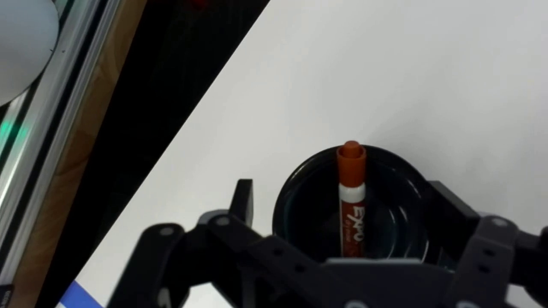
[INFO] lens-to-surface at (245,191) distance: 14.1 cm
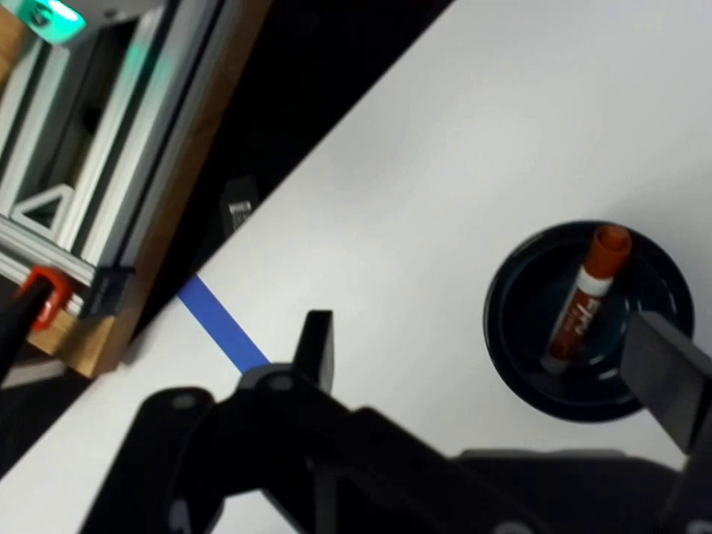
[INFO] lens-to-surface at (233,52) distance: 38.8 cm
